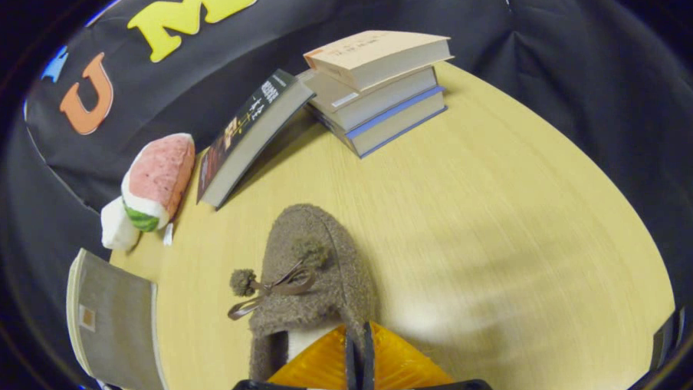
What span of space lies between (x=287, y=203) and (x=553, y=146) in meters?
0.347

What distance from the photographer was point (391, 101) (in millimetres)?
297

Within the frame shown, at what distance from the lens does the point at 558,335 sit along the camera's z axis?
97mm

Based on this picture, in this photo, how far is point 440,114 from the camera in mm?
324

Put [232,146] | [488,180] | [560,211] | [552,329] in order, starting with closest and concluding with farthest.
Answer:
1. [552,329]
2. [560,211]
3. [488,180]
4. [232,146]

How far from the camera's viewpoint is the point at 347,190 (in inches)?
11.43

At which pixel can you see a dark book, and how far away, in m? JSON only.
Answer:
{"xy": [251, 134], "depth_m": 0.332}

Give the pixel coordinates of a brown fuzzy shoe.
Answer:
(309, 273)

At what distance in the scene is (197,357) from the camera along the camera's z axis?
0.671 ft

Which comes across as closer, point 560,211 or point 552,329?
point 552,329

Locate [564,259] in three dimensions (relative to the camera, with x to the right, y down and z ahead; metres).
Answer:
(0.176, 0.056, 0.134)

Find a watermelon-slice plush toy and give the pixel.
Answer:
(152, 188)

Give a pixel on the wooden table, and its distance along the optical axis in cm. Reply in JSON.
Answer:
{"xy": [500, 241], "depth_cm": 17.4}

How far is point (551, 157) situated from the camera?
20.0cm

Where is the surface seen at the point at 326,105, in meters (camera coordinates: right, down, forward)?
(-0.028, -0.131, 0.296)

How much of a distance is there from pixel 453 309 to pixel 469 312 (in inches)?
0.52

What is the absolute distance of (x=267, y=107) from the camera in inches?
12.64

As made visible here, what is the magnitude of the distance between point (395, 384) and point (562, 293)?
0.512 feet

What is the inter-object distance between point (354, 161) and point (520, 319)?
0.904ft

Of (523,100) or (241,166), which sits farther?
(523,100)

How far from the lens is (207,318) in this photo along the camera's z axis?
0.243m

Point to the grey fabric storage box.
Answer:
[113, 326]
